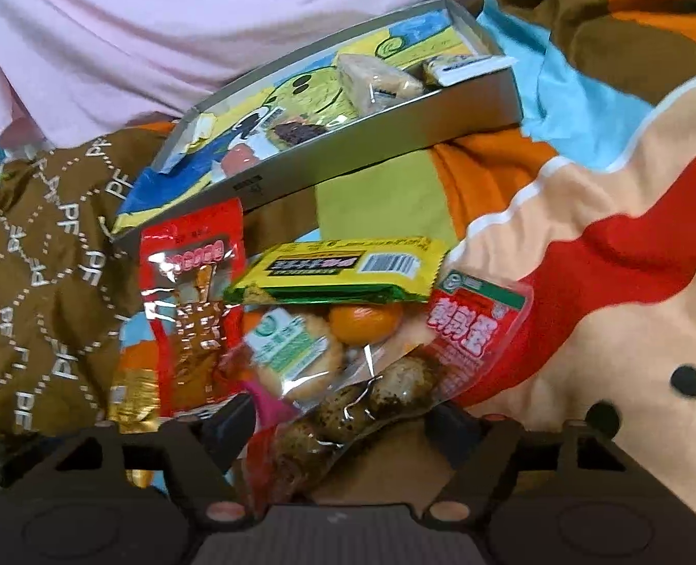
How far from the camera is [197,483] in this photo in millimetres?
60

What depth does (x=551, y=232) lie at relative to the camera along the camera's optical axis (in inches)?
6.66

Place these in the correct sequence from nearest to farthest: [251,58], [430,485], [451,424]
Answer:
[451,424] → [430,485] → [251,58]

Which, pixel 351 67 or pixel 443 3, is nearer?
pixel 351 67

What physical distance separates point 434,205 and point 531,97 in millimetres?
113

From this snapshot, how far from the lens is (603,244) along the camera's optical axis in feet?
0.461

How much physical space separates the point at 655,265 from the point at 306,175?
0.202 metres

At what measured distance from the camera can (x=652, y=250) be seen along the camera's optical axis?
0.121 m

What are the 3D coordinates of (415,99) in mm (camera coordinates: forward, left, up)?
(189, -37, 100)

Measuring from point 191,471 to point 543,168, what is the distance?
187 mm

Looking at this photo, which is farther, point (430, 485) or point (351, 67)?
point (351, 67)

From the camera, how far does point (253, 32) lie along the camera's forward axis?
367 millimetres

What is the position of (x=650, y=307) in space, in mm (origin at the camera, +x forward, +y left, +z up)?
(108, -112, -7)

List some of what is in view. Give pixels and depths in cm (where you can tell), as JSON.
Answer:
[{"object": "bright patchwork blanket", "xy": [593, 260], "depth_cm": 14.4}, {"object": "egg packet", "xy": [387, 389]}]

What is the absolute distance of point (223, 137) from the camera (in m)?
0.397

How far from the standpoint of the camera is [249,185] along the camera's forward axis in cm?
24.6

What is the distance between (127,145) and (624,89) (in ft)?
1.493

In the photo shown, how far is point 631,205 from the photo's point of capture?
5.55 inches
